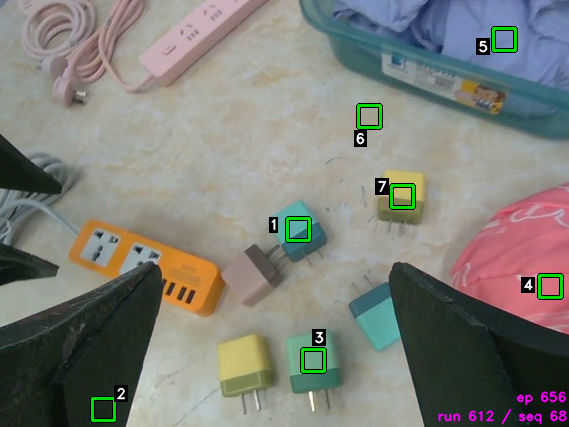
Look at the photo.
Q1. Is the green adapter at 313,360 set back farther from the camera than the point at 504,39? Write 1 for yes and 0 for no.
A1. 0

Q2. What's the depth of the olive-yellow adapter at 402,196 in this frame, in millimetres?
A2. 353 mm

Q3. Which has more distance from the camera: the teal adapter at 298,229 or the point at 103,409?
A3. The teal adapter at 298,229

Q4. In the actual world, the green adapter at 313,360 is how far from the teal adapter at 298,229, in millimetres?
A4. 116 mm

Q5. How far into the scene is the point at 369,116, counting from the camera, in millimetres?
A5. 428 mm

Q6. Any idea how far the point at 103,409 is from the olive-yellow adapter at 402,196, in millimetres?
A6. 305 mm

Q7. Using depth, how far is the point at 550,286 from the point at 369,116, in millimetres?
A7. 257 mm

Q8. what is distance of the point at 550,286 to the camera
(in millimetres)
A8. 233 mm

